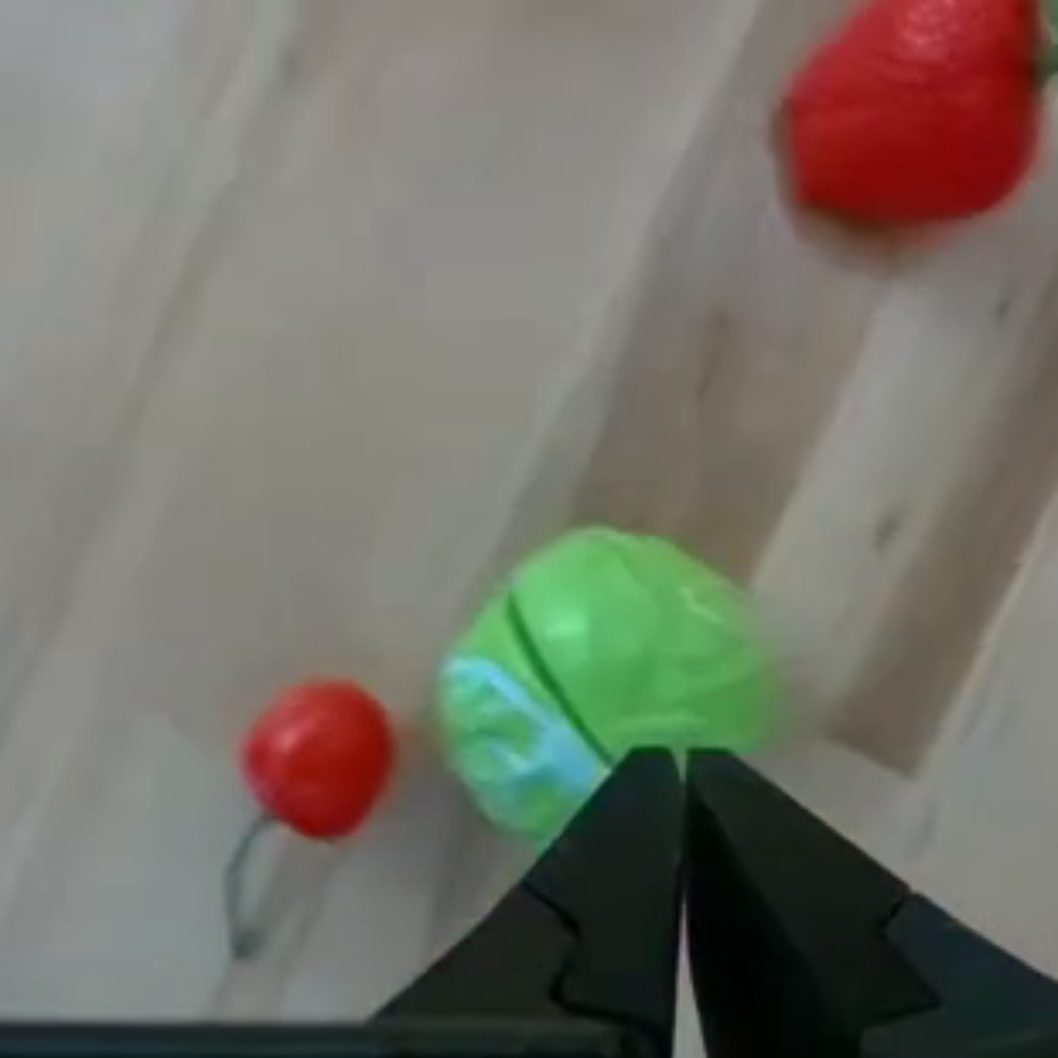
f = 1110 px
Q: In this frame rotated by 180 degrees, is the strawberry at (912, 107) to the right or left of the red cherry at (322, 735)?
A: Left
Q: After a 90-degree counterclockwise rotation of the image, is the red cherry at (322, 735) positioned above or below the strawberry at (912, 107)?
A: Below
